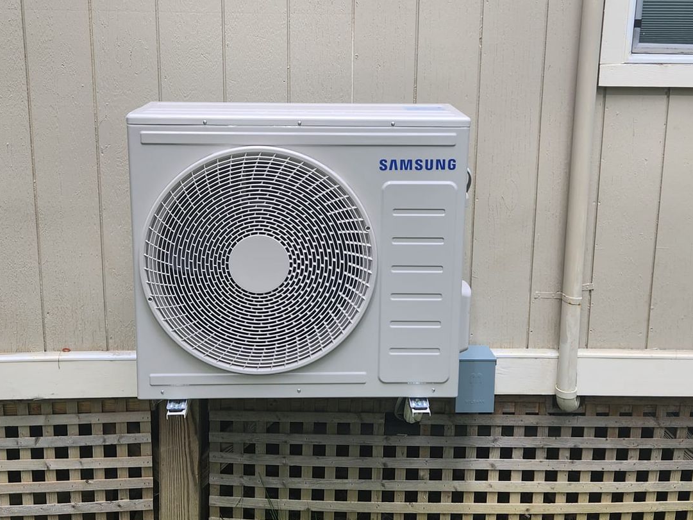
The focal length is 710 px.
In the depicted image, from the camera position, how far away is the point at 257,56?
81.9 inches

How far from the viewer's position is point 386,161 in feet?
5.80

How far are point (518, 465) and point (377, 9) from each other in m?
1.55

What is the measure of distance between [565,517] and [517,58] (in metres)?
1.55

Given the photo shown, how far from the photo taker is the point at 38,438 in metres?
2.37

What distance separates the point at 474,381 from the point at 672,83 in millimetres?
1080

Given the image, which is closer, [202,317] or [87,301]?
[202,317]

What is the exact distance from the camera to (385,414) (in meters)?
2.38

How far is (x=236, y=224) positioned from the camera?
177cm

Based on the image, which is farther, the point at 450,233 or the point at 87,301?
the point at 87,301

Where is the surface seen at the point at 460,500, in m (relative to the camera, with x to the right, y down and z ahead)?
(0.38, 0.81, 2.47)

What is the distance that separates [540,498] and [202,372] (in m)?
1.28

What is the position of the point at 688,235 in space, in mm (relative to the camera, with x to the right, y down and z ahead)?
(1075, -80, 2249)

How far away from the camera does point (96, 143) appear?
83.0 inches

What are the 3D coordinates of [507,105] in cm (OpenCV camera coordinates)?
(49, -47, 214)

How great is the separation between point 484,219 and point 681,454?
3.55ft

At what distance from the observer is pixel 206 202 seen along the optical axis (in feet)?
5.75

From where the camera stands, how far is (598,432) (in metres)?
2.48

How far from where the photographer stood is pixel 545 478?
97.3 inches

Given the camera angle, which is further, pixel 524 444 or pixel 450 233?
pixel 524 444

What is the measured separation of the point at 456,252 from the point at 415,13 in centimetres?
75
